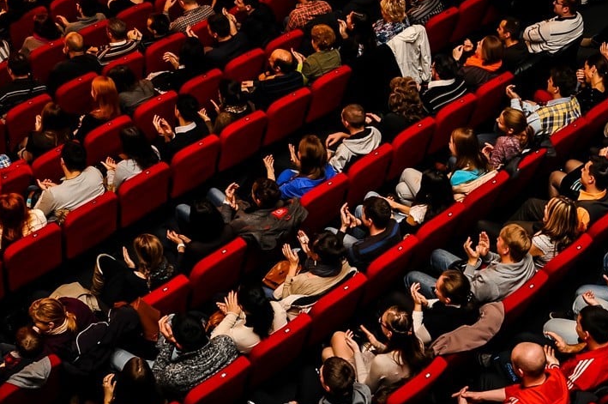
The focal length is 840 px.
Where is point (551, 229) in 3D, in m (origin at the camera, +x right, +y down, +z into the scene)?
(1.33, 0.15, 4.45)

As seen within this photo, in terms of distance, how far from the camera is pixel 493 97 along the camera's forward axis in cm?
586

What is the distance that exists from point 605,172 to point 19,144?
12.8 feet

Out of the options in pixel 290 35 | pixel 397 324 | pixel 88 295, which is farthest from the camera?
pixel 290 35

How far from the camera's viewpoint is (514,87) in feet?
19.3

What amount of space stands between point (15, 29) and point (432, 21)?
3659mm

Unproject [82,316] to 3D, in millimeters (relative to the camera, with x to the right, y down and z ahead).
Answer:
(-1106, 571, 4268)

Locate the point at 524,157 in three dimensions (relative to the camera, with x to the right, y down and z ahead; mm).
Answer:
(1347, -273, 5093)

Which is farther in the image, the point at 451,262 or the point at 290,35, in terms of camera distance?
the point at 290,35

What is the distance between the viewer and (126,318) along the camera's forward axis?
4.23m

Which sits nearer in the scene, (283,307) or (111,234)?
(283,307)

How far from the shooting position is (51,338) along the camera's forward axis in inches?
163

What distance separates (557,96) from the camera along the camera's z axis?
5567 mm

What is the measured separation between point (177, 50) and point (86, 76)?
834 millimetres

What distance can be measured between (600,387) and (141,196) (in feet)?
9.38

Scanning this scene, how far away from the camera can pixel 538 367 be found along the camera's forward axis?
3646 mm

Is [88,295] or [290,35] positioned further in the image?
[290,35]

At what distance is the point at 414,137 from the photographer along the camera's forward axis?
17.6 feet

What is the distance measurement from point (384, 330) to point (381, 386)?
26cm

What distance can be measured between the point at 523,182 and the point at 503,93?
0.94 meters

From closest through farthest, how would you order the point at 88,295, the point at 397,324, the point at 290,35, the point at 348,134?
the point at 397,324, the point at 88,295, the point at 348,134, the point at 290,35

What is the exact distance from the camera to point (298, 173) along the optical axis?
5250mm

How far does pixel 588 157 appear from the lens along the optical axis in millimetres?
5683
